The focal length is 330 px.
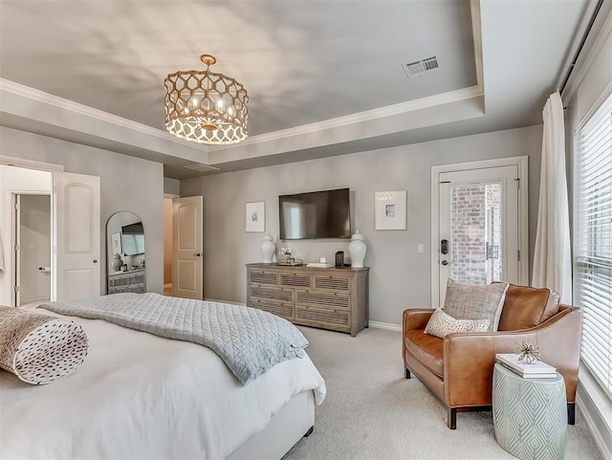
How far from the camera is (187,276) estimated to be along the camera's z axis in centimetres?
623

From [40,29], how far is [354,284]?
3682 millimetres

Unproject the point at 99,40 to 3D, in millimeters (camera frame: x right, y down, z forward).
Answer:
(-1555, -1429, 2480)

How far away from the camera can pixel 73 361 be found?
122cm

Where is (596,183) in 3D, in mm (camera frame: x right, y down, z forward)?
(2092, -338, 2369)

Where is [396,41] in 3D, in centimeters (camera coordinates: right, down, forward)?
(69, -144, 252)

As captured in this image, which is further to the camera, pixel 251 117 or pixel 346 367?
pixel 251 117

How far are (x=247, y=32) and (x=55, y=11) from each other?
1254 mm

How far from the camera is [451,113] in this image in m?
3.42

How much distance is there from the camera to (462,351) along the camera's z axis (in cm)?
207

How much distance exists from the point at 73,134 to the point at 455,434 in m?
4.64

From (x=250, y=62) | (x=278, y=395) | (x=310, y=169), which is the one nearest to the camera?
(x=278, y=395)

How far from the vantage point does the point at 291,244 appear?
17.0ft

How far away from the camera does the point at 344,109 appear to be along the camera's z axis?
3.81 metres

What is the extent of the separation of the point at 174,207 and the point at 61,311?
445cm

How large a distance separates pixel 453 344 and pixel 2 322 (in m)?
2.29

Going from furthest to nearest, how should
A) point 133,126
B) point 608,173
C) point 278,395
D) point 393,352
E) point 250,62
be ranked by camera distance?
point 133,126 > point 393,352 > point 250,62 > point 608,173 > point 278,395

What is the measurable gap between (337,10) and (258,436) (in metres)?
2.56

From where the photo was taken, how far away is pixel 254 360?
1.54 m

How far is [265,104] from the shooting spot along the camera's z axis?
12.0ft

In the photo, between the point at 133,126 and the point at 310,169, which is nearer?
the point at 133,126

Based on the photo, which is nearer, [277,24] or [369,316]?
[277,24]

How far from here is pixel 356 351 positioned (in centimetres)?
349
